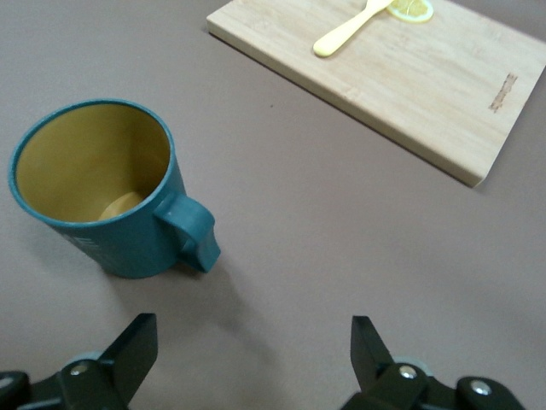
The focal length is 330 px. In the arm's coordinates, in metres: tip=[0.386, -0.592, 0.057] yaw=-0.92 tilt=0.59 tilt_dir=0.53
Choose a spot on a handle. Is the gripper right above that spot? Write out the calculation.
Handle: pixel (182, 213)
Spot straight below the gripper: (253, 348)
Error right in the picture ≈ -0.039 m
Error up in the picture ≈ 0.058 m
Picture right, in the arm's axes = (cos(yaw), sin(yaw)) = (cos(-0.92), sin(-0.92)) = (0.606, -0.796)
Picture up, in the arm's axes = (-sin(yaw), cos(yaw)) = (0.796, 0.606)
Move = error right · picture right + error up · picture up = -0.039 · (0.606, -0.796) + 0.058 · (0.796, 0.606) = (0.023, 0.066) m
Goal = tip + move = (0.386, -0.592) + (0.023, 0.066) = (0.409, -0.526) m
Distance to move = √(0.023² + 0.066²) = 0.070 m
Lined up (within 0.02 m)? 0.070 ≥ 0.02, so no
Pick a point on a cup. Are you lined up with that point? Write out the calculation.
Cup: pixel (95, 172)
Spot straight below the gripper: (253, 348)
Error right in the picture ≈ -0.108 m
Error up in the picture ≈ 0.105 m
Picture right, in the arm's axes = (cos(yaw), sin(yaw)) = (cos(-0.92), sin(-0.92)) = (0.606, -0.796)
Picture up, in the arm's axes = (-sin(yaw), cos(yaw)) = (0.796, 0.606)
Move = error right · picture right + error up · picture up = -0.108 · (0.606, -0.796) + 0.105 · (0.796, 0.606) = (0.018, 0.150) m
Goal = tip + move = (0.386, -0.592) + (0.018, 0.150) = (0.404, -0.442) m
Distance to move = √(0.018² + 0.150²) = 0.151 m
Lined up (within 0.02 m)? 0.151 ≥ 0.02, so no
